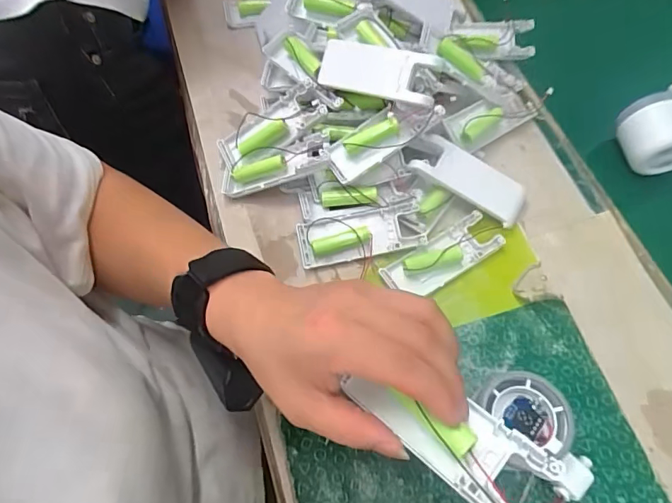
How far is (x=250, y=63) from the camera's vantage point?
50.1 centimetres

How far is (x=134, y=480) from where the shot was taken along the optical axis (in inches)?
8.59

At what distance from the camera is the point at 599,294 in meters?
0.374

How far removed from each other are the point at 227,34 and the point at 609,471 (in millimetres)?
558

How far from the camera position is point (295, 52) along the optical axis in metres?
0.422

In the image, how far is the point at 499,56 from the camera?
48.9cm

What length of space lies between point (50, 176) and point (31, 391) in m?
0.140

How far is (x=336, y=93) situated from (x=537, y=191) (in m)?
0.204

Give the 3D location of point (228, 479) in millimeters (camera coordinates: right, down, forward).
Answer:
(-84, 178, 358)

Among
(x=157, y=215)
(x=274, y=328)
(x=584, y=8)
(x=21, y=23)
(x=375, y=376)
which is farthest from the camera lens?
(x=584, y=8)

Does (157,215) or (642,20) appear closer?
(157,215)

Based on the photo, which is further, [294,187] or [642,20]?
[642,20]

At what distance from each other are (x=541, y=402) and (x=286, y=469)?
177 millimetres

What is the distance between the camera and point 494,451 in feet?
0.713

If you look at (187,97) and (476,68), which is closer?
(476,68)

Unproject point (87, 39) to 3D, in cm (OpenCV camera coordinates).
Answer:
(-23.1, -19.7, 42.6)

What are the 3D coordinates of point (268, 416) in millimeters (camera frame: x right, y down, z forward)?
(-49, 121, 336)

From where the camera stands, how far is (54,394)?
0.198 m

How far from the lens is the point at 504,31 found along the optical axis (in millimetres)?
490

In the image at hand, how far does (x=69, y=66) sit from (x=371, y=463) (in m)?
0.436

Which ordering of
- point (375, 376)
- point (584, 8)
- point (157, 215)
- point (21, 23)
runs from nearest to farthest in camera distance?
point (375, 376), point (157, 215), point (21, 23), point (584, 8)

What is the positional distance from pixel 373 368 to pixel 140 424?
4.74 inches

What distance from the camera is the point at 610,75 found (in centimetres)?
70.4
